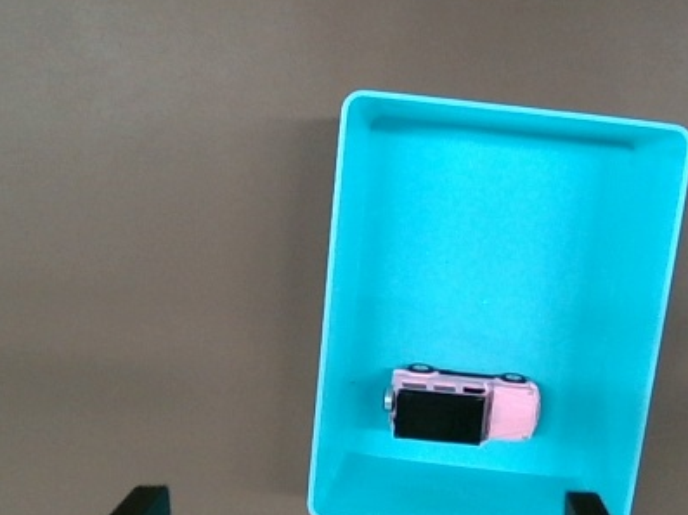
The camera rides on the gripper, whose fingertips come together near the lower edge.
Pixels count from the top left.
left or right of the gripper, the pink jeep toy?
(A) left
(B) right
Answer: B
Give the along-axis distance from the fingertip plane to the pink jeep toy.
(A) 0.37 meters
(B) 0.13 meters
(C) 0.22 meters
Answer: A
